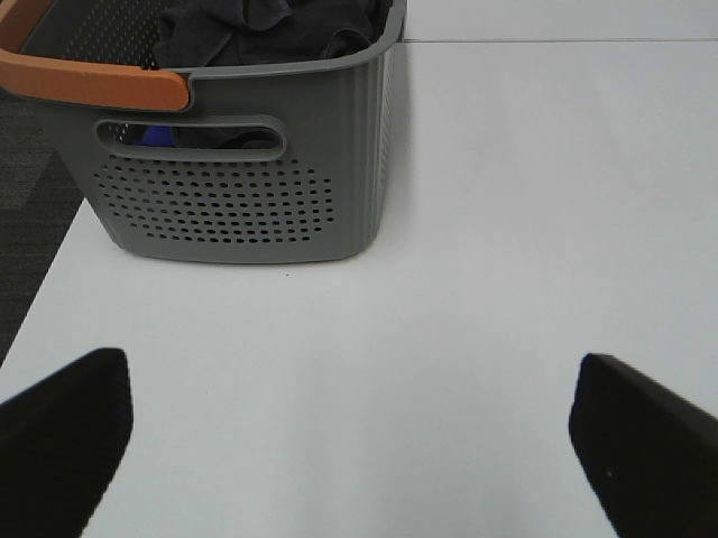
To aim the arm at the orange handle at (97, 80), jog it 13 centimeters left and 5 centimeters up.
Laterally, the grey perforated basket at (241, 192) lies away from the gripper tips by 7 centimeters left.
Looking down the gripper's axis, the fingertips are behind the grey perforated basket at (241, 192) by 25 centimeters.
